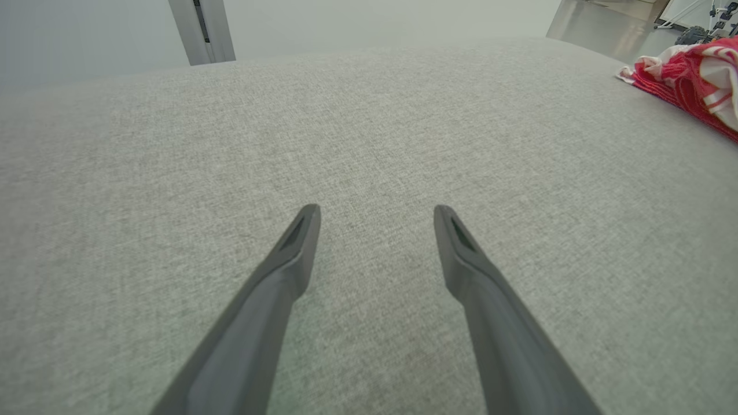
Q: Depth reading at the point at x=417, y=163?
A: 15.3 cm
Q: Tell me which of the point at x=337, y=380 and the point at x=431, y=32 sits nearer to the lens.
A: The point at x=337, y=380
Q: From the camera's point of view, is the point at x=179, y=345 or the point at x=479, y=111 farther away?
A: The point at x=479, y=111
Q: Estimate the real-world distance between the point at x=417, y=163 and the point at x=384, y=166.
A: 1.9 cm
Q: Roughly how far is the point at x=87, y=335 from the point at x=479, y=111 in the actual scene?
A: 23.2 cm
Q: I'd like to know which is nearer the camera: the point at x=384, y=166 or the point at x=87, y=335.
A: The point at x=87, y=335
